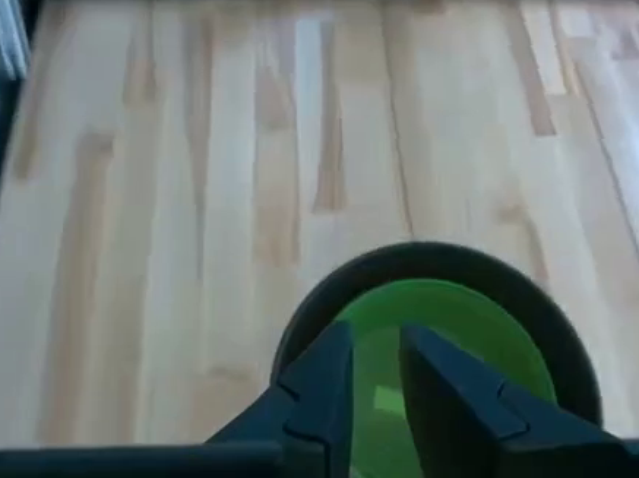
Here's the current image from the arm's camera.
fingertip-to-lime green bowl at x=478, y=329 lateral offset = Right: 2.3 inches.
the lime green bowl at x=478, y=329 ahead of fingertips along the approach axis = 4.7 inches.
